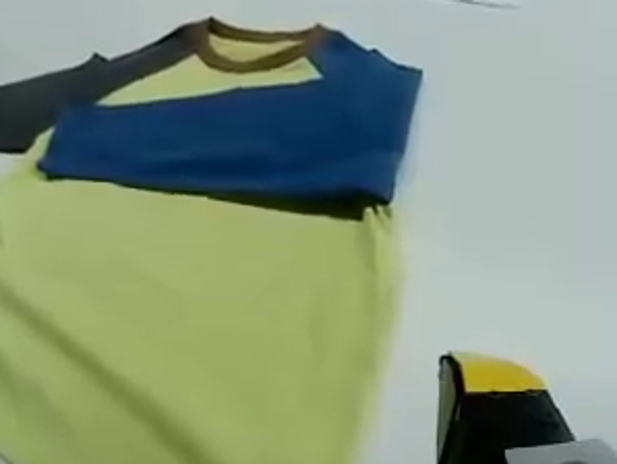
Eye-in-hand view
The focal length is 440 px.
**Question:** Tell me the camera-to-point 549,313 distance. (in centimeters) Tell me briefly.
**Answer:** Somewhere near 23.1 cm.

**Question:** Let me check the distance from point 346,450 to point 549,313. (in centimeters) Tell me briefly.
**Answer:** 13.7 cm

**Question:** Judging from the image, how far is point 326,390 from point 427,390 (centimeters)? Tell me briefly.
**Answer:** 5.4 cm

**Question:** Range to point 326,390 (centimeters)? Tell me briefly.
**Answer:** Maybe 22.2 cm.

